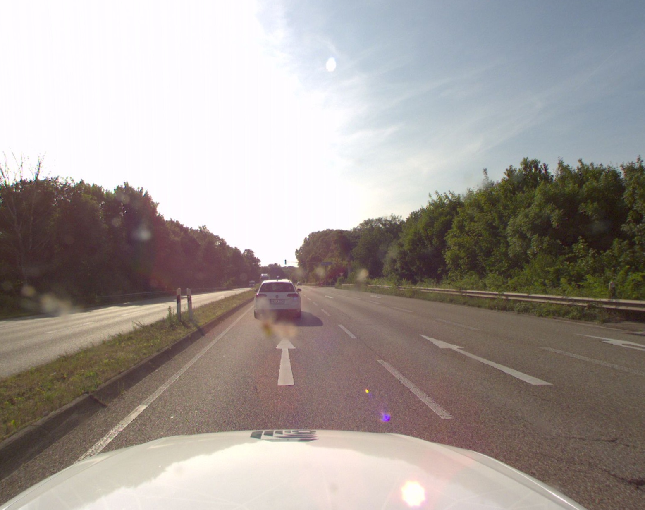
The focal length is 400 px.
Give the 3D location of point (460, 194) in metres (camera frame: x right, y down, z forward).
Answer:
(10.91, -4.75, 34.47)

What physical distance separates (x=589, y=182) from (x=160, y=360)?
68.6 ft

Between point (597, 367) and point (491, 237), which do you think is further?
point (491, 237)

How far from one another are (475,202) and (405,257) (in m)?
9.47

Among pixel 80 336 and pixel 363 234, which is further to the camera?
pixel 363 234

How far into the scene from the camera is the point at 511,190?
28376 millimetres

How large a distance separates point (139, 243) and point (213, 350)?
149 ft

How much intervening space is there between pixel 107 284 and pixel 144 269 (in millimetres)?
18501

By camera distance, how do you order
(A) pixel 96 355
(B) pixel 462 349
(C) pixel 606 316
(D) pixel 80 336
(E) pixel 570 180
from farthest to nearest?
(E) pixel 570 180
(C) pixel 606 316
(D) pixel 80 336
(B) pixel 462 349
(A) pixel 96 355

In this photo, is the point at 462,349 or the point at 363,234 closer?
the point at 462,349

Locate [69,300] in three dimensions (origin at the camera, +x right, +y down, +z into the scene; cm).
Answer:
(-2168, 378, 3169)

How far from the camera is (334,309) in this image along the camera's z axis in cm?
1885

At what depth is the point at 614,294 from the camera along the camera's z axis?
13058 mm

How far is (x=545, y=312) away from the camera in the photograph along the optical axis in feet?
50.5

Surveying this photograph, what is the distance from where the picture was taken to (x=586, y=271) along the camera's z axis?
16730 millimetres

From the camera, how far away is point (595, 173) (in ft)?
71.6

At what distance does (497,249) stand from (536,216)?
2.38m

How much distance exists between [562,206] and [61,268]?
1554 inches

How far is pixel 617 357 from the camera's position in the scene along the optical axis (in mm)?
7886

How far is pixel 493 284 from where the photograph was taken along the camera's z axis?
2112 centimetres

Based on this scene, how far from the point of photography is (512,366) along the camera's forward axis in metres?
6.98

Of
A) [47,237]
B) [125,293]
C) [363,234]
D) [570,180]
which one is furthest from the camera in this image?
[363,234]

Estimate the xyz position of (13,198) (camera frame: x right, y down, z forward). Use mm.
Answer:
(-29636, -5364, 35465)
